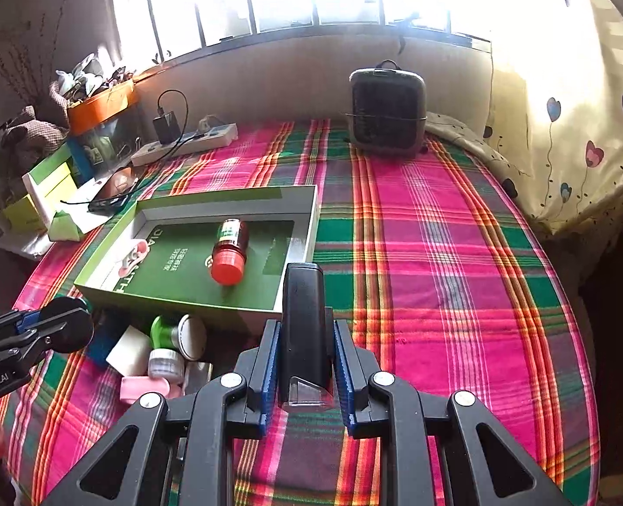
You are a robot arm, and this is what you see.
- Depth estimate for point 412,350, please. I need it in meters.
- about 0.171 meters
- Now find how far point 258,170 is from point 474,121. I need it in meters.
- about 0.475 meters
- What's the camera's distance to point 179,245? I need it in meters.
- about 0.272 meters
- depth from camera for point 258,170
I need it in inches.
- about 14.9 inches
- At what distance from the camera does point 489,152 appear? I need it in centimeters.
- about 37.9 centimeters
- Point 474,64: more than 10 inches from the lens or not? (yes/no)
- yes
